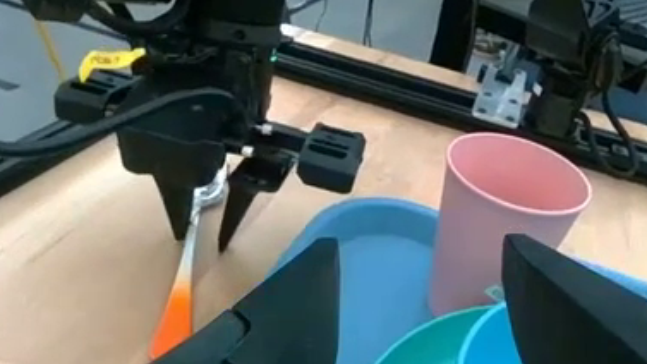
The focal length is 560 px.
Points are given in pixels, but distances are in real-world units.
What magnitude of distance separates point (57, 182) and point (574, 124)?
0.482 meters

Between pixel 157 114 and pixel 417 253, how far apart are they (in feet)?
0.702

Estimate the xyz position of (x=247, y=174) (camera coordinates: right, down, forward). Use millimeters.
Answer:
(-44, -5, 332)

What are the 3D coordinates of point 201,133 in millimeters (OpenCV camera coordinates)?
(-58, -24, 271)

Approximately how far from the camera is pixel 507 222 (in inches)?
11.09

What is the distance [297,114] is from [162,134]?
310mm

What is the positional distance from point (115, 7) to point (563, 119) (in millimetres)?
454

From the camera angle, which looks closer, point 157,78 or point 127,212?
point 157,78

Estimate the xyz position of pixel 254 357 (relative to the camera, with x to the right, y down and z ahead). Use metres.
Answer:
(-0.008, 0.020, 0.064)

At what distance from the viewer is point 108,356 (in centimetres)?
30.2

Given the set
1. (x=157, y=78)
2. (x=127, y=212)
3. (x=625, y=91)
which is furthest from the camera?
(x=625, y=91)

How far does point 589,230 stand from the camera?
462 millimetres

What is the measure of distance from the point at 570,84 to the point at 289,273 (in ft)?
1.752

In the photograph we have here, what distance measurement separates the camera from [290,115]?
566 mm

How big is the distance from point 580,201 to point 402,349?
124 millimetres

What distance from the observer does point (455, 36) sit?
1.003 m

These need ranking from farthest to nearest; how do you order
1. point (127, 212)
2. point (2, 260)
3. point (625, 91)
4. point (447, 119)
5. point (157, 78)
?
point (625, 91) → point (447, 119) → point (127, 212) → point (2, 260) → point (157, 78)

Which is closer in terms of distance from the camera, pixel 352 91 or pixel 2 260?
pixel 2 260

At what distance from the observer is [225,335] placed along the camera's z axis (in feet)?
0.228

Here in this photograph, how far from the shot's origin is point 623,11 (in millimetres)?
802

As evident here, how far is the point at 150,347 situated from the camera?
12.20 inches

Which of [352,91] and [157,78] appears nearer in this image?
[157,78]

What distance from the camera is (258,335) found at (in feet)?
0.226
